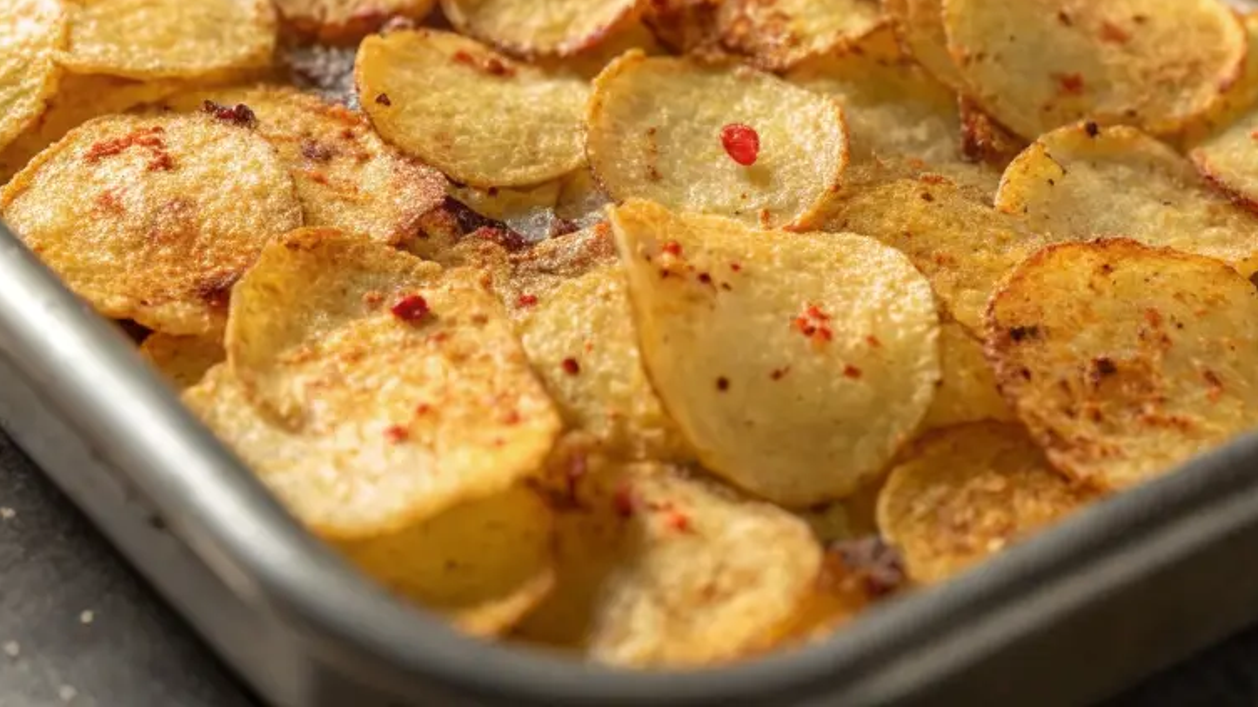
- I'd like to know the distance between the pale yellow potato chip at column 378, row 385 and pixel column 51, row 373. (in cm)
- 5.3 centimetres
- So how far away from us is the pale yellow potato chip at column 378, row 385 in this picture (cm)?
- 49.6 centimetres
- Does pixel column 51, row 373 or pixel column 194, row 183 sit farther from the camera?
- Pixel column 194, row 183
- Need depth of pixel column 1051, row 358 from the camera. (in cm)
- 50.5 centimetres
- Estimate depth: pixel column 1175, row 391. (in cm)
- 50.6 centimetres
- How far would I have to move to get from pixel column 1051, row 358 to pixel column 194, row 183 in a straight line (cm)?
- 14.1 centimetres
